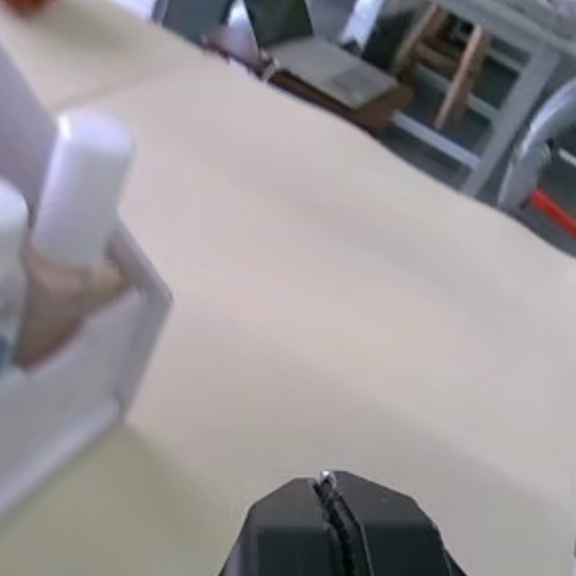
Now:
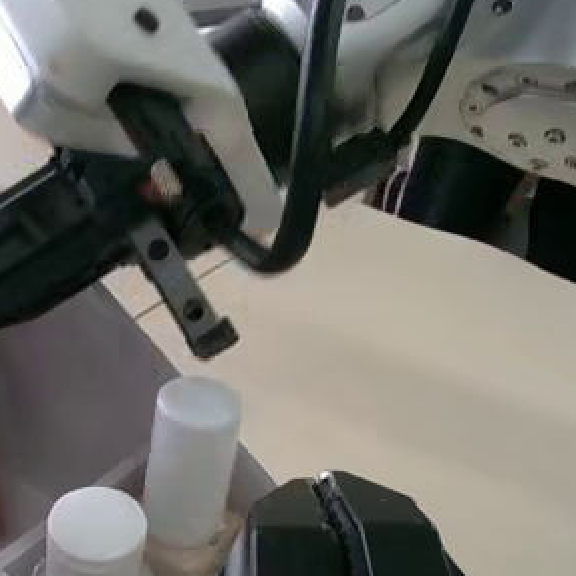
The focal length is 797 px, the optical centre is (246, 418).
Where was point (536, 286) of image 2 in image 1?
[389, 173]
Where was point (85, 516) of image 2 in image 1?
out of view
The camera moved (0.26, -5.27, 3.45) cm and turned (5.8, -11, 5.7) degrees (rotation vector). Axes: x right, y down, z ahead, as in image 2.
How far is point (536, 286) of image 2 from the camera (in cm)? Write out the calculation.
Same point in image 1: (389, 173)
Lens distortion: small
With the camera's turn undone = (389, 173) rotated by (-5.8, 11, -5.7) degrees = (526, 228)
Parallax in y = 228 - 286 = -58 px
Pixels from centre = 228 - 418 = -190 px
Depth = (focal length * move down - pixels from centre * move ahead) / parallax = (797 * (-5.27) - (-190) * 3.45) / (-58) = (-4200.19 - (-655.5)) / (-58) = -3544.69 / (-58) = 61.1 cm
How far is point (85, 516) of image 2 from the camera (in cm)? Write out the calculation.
Same point in image 1: out of view, so can't triangulate
Estimated depth: about 18.0 cm
